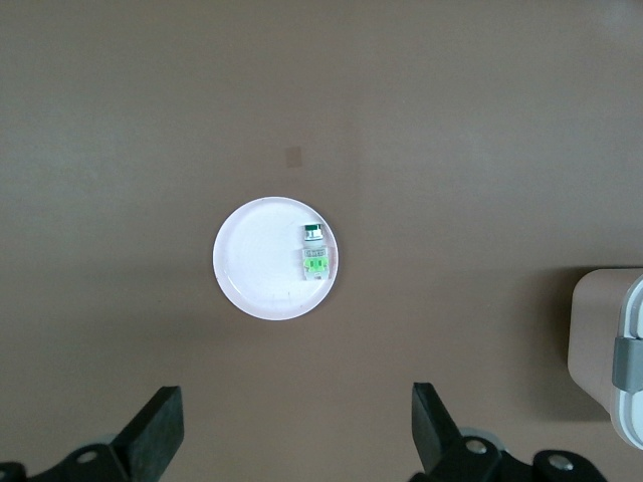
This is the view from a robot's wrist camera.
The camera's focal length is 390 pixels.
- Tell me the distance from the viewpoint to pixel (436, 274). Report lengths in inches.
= 23.7
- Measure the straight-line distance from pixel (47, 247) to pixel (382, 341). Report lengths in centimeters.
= 53.0
